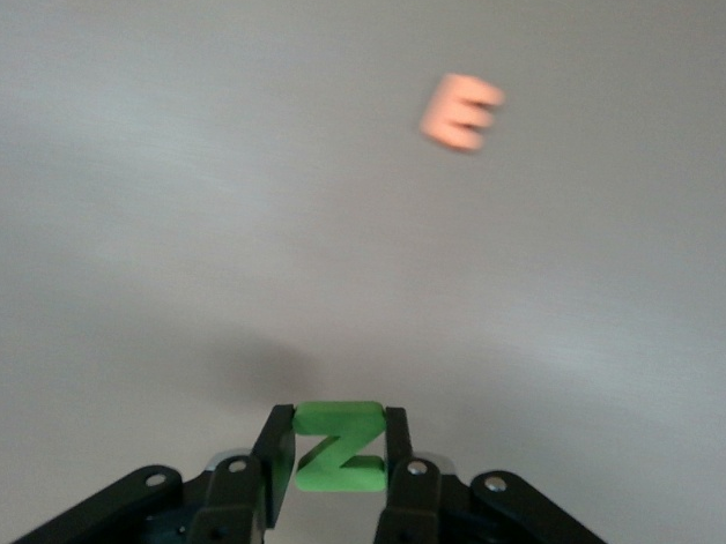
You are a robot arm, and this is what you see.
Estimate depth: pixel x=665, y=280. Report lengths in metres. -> Somewhere near 0.220 metres.
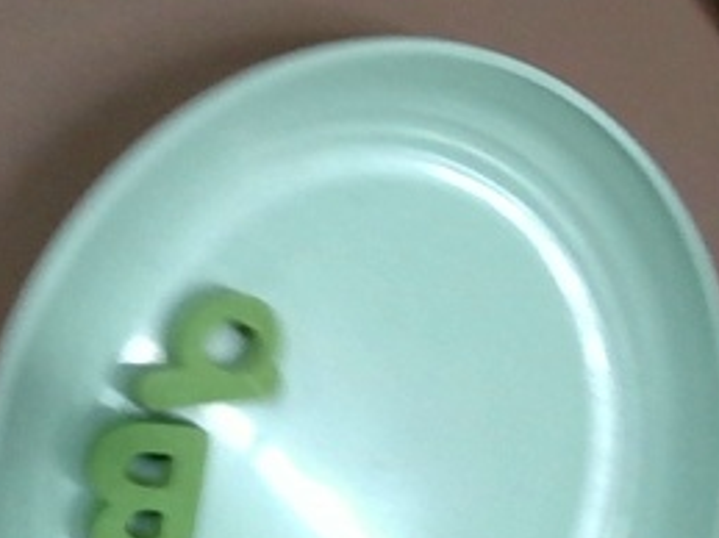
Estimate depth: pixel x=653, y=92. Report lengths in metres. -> Somewhere near 0.309 metres.
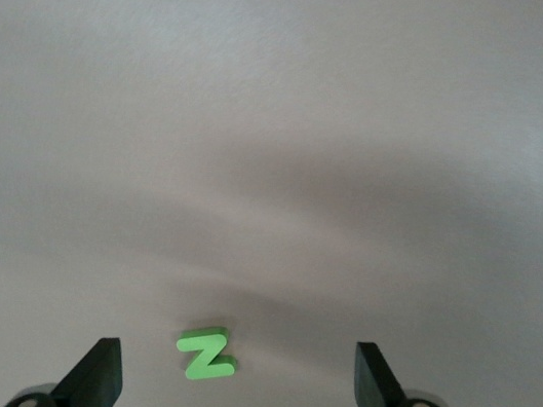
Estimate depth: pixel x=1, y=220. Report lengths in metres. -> Somewhere near 0.241 metres.
